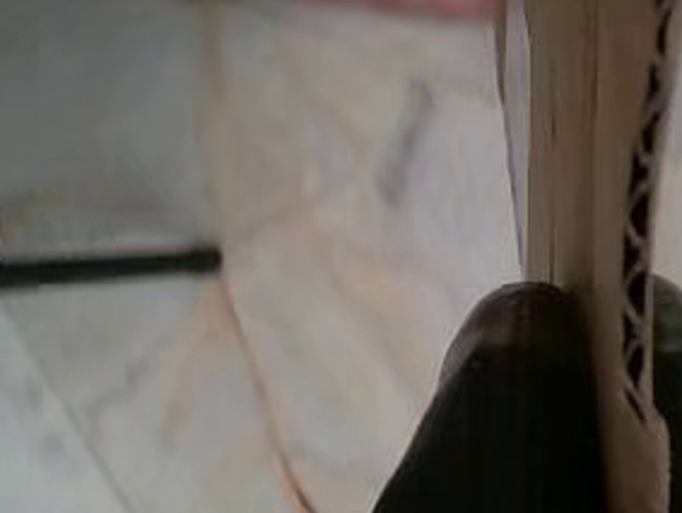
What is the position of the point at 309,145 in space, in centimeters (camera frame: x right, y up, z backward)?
(-2.1, 8.5, -74.7)

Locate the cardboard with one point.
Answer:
(586, 30)

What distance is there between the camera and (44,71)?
0.877 m

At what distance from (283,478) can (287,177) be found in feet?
0.751

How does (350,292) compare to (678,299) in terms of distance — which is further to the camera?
(350,292)

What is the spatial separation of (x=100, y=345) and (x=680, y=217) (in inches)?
18.85

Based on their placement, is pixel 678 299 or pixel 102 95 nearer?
pixel 678 299

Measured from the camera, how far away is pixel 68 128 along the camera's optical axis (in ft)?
2.827

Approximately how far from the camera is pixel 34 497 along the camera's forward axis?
86.6 centimetres

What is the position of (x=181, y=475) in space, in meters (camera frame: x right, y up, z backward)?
(-0.121, -0.171, -0.797)

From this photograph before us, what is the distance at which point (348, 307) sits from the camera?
732 mm

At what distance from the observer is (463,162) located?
69.1 centimetres

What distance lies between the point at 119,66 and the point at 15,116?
0.113 metres

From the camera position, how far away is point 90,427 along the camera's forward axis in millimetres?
839

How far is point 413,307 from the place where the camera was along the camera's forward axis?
0.709m

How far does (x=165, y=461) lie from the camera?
804mm

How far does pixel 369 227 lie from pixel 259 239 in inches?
3.69
